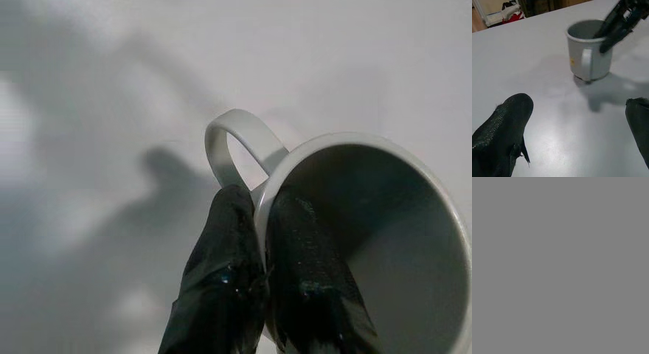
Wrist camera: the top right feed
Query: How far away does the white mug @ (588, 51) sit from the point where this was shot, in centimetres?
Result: 24.0
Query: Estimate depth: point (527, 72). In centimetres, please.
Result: 36.0
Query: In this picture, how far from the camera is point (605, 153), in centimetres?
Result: 21.3
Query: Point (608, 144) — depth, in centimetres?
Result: 22.2
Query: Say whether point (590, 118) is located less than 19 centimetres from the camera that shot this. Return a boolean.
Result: False
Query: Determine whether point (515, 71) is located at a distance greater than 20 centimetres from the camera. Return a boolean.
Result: True
